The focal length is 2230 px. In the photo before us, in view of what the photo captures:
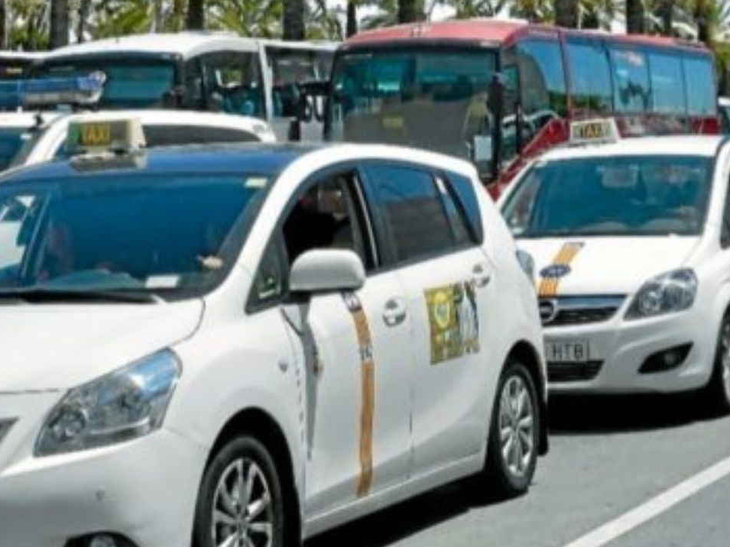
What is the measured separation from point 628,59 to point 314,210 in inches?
972

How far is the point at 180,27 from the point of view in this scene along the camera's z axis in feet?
228

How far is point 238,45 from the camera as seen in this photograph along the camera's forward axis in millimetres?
33034

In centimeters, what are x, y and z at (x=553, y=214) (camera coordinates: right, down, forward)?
(126, -39, 1479)

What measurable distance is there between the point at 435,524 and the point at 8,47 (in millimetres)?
59866

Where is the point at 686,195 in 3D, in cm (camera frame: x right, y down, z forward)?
(211, -51, 1451)

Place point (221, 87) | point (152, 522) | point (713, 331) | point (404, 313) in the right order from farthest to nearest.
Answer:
point (221, 87) → point (713, 331) → point (404, 313) → point (152, 522)

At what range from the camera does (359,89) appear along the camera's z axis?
90.3 ft

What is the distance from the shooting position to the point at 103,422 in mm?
7224

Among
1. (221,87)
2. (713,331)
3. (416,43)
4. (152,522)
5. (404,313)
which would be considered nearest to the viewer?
(152,522)

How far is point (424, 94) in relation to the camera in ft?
89.4

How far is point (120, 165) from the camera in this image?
9061mm

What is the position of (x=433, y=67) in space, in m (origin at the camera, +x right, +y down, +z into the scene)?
(0.84, -2.53, 27.34)

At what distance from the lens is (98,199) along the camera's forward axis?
28.7ft

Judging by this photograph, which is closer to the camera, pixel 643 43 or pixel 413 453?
pixel 413 453

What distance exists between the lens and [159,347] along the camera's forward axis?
7509 millimetres

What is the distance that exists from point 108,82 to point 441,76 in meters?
5.94

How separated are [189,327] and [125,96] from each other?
23.7 metres

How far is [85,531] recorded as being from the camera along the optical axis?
7112mm

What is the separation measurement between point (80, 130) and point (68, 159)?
18.3 inches

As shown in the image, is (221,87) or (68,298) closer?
(68,298)

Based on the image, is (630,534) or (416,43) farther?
(416,43)

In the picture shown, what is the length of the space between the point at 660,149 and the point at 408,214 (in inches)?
224
